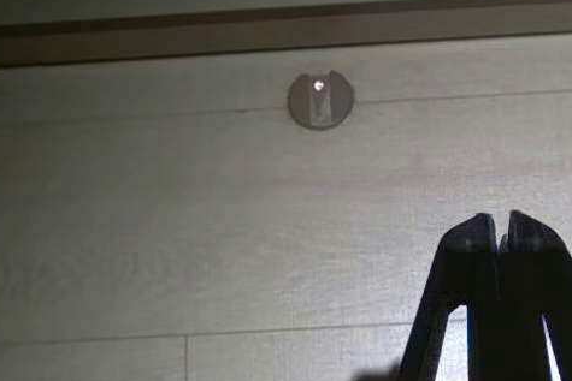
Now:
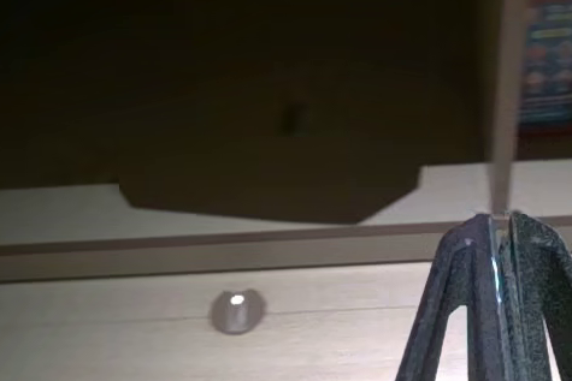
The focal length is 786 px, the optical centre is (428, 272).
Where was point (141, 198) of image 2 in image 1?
out of view
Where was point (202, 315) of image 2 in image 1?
[278, 105]
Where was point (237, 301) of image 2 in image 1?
[319, 87]
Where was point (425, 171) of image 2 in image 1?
out of view
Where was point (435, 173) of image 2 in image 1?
out of view
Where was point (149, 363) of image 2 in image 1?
[223, 167]
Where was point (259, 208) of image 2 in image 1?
out of view
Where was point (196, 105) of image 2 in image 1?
out of view
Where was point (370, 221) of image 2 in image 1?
out of view
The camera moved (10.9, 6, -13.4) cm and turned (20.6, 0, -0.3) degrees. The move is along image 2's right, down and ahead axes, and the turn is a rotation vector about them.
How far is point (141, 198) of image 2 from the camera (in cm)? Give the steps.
Same point in image 1: out of view, so can't triangulate
Estimated depth ≈ 83.5 cm
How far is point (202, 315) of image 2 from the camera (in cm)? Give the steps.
Same point in image 1: (278, 105)
Lens distortion: small
Corrected for the turn = (278, 105) rotated by (-20.6, 0, 0.3) degrees = (280, 390)
Parallax in x = 280 − 202 = 78 px
Pixels from centre = 280 − 428 = -148 px
Depth = (focal length × move right − pixels from centre × move ahead) / parallax = (786 × 10.9 − (-148) × (-13.4)) / 78 = (8567.4 − 1983.2) / 78 = 6584.2 / 78 = 84.4 cm
